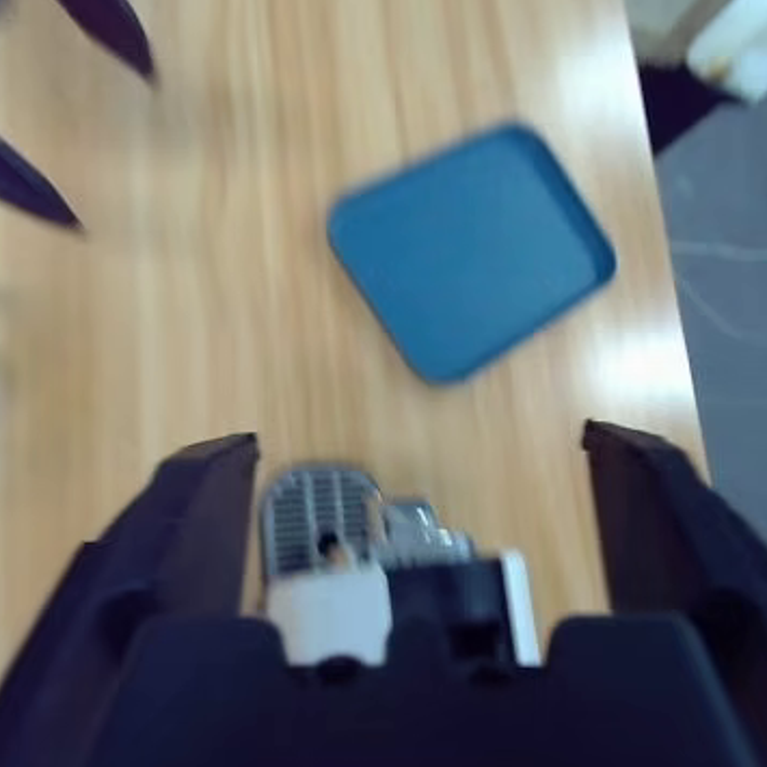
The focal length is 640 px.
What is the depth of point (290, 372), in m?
0.46
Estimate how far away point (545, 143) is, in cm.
57.3
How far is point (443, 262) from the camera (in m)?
0.51
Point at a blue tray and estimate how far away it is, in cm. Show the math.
Location: (474, 243)
Edges: (417, 162), (528, 335)
Apparent size = √((528 − 417)² + (335 − 162)²) = 206 px
Physical size ≈ 16.7 cm
Distance from the camera = focal length × physical size / apparent size = 640 × 16.7 / 206 = 51.9 cm
